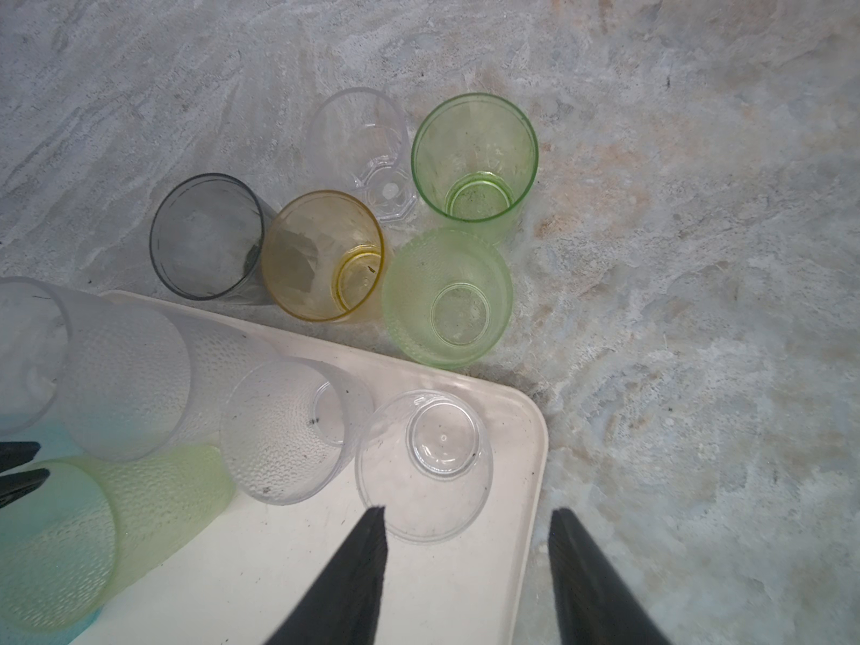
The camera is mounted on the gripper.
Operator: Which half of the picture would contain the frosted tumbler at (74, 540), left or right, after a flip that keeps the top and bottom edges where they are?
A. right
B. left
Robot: A. right
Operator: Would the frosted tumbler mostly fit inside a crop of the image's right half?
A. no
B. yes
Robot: A. no
